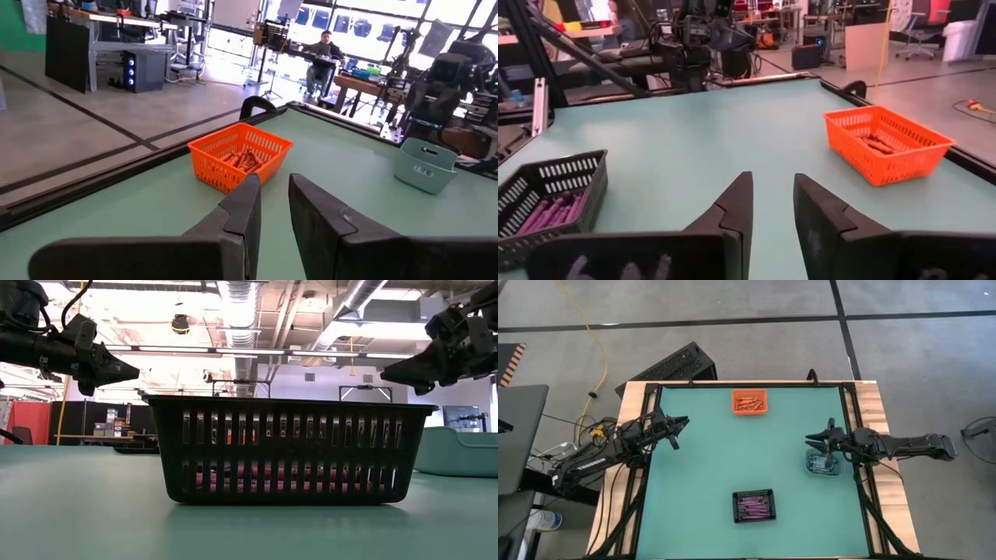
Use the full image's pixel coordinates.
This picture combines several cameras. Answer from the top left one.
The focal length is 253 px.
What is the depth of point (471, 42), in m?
0.514
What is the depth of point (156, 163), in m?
0.429
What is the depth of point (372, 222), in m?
0.064
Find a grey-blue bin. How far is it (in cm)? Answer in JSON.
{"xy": [424, 165], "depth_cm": 50.7}
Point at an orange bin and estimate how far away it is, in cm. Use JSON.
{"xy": [218, 168], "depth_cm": 37.8}
